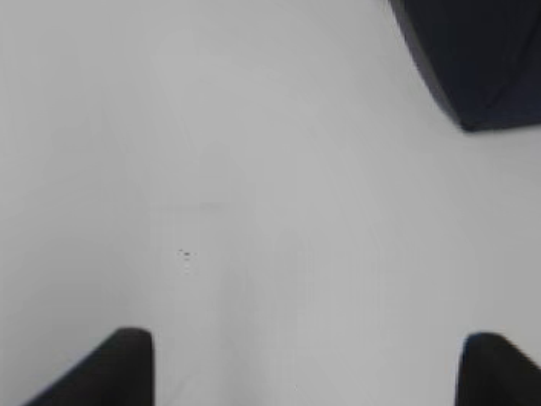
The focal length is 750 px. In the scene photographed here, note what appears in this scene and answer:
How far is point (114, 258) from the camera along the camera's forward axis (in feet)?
1.325

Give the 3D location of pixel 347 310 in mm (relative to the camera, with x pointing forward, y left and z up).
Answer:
(390, -40, -56)

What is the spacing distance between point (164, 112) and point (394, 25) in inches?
6.50

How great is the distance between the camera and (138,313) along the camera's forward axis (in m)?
0.387

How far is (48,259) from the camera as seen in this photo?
40.3cm

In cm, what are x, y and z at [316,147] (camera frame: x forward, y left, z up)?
(44.6, -2.7, 3.3)

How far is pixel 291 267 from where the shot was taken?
402 mm

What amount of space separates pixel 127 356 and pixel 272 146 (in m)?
0.347

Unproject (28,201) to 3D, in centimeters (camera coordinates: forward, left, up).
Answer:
(42.2, 13.3, 0.1)

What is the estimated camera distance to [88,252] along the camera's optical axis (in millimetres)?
405

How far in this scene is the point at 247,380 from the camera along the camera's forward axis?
1.209ft

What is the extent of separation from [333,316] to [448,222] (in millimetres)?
88

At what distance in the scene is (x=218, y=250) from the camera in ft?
1.336

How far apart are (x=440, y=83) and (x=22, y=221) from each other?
262 mm

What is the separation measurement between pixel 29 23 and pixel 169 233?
0.184 m

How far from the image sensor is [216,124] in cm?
45.2

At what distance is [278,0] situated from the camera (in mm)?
508

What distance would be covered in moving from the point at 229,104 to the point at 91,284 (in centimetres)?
13.8
